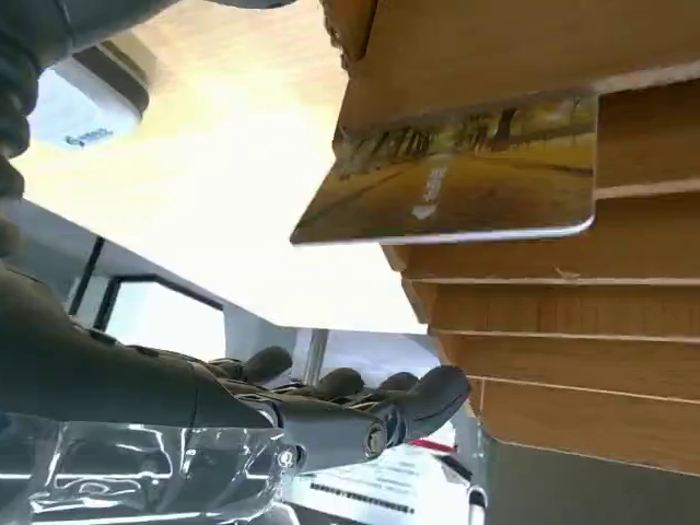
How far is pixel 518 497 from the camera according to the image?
26.5cm

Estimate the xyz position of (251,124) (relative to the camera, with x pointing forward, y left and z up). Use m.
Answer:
(0.256, 0.054, 0.075)

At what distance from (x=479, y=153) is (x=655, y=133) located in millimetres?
43

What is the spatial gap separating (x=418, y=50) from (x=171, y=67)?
0.518ft

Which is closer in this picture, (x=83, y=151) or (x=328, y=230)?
(x=328, y=230)

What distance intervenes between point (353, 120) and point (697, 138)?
0.072 meters

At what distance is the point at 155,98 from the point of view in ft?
0.818

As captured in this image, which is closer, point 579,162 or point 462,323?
point 579,162

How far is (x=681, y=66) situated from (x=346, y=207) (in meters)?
0.061

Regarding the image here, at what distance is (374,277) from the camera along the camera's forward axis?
0.454 meters

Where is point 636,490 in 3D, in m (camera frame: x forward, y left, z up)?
(0.242, -0.148, -0.118)

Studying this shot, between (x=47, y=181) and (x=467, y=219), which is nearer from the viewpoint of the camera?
(x=467, y=219)

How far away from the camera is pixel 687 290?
0.408 ft

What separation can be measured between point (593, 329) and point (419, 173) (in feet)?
0.256

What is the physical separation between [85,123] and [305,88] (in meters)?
0.111

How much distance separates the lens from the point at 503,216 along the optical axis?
2.87 inches

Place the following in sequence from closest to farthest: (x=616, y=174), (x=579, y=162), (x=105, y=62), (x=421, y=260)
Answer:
(x=579, y=162) < (x=616, y=174) < (x=421, y=260) < (x=105, y=62)

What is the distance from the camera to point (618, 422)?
6.32 inches

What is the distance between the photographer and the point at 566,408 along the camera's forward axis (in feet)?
0.556

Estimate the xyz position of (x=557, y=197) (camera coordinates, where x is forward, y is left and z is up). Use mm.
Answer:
(71, -31, 10)

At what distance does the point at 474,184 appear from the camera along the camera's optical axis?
8.1 cm

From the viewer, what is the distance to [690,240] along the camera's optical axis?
0.357ft

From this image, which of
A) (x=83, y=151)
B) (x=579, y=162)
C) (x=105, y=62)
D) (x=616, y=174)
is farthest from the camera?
(x=83, y=151)
